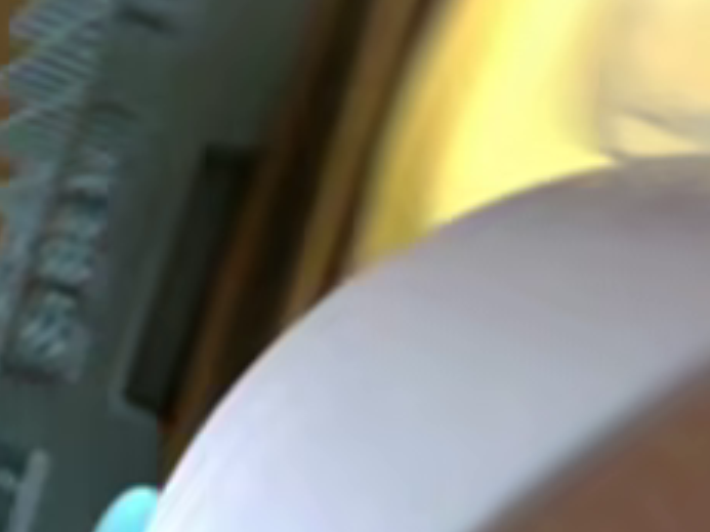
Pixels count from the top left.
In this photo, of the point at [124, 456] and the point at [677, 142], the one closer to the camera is the point at [677, 142].
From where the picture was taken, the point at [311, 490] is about 0.075 m away.
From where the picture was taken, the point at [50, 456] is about 0.496 m away.
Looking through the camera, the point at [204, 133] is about 0.526 m away.
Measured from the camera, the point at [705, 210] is 0.082 m away.
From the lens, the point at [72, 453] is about 0.501 m away.
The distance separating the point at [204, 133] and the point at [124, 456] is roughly 0.175 m.
